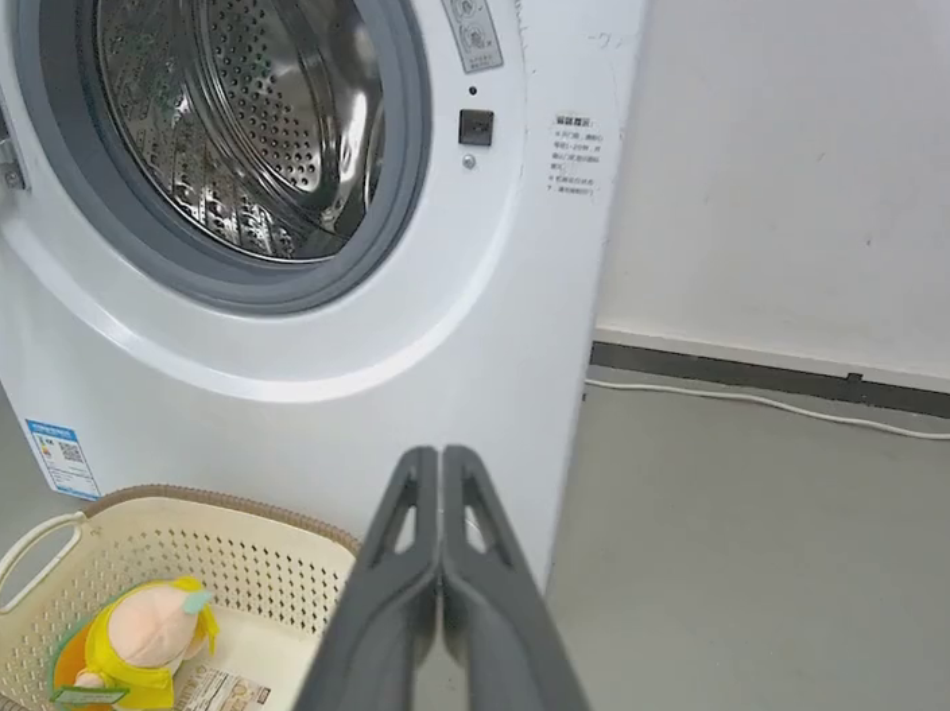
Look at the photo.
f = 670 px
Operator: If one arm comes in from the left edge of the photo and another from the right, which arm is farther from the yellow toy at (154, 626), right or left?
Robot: Right.
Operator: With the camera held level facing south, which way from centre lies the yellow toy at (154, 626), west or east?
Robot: East.
